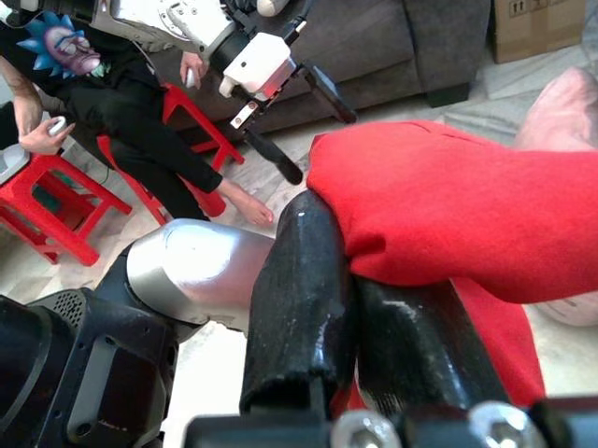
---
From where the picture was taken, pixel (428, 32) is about 975mm away.
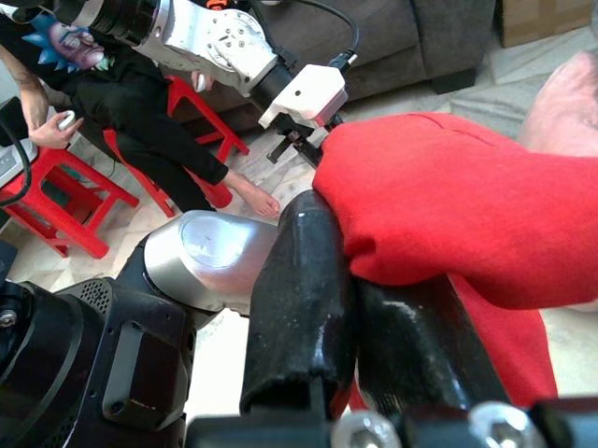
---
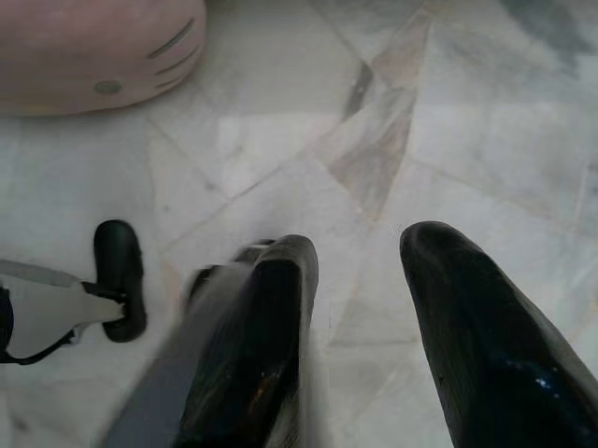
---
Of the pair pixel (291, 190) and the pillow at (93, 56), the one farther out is pixel (291, 190).
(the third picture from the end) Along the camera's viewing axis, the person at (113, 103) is 1010mm out.
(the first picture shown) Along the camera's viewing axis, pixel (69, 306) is 222mm out.
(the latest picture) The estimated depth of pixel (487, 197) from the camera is 638mm.
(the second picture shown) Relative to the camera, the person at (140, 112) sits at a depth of 1027mm.
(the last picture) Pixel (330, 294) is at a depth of 626mm.
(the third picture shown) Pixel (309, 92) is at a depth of 609mm.
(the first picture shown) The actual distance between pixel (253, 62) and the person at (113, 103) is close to 875mm.
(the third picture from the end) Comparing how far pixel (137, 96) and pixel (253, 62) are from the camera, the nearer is pixel (253, 62).
